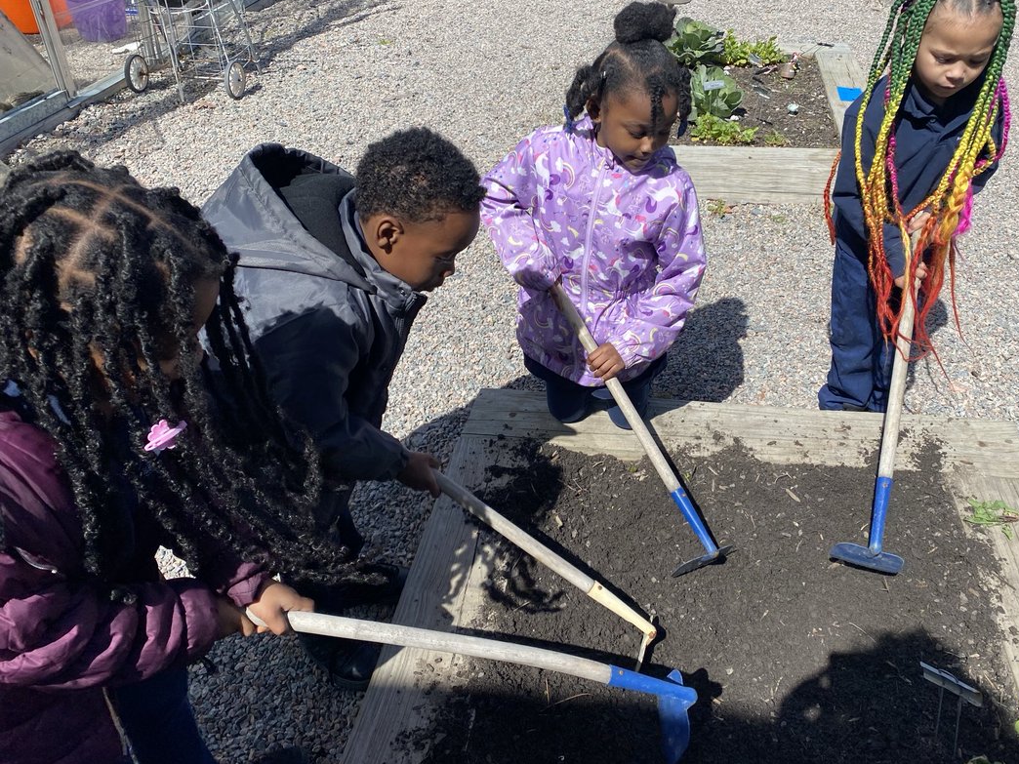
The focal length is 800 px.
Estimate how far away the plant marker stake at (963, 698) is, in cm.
201.0
